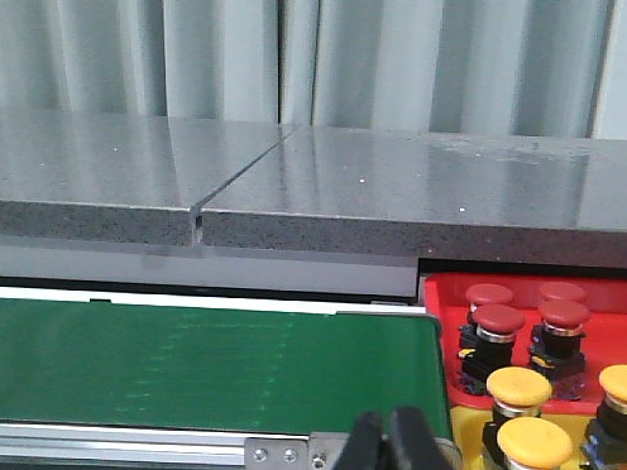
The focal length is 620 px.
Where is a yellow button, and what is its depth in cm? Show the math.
Location: (535, 442)
Opposite edges: (498, 430), (570, 454)
Size in the image = √((570 − 498)² + (454 − 430)²) = 76 px
Real size ≈ 3.7 cm
Depth = focal length × real size / size in the image = 620 × 3.7 / 76 = 30.2 cm
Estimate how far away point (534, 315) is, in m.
0.63
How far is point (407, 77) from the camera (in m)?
1.19
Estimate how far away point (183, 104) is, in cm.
119.9
